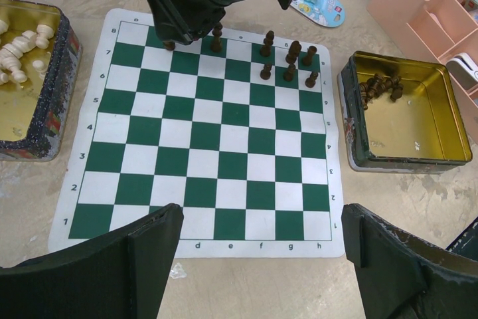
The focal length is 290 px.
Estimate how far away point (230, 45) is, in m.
0.428
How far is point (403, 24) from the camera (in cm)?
49.4
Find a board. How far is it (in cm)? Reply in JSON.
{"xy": [204, 137], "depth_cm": 36.9}
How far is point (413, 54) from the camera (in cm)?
50.6
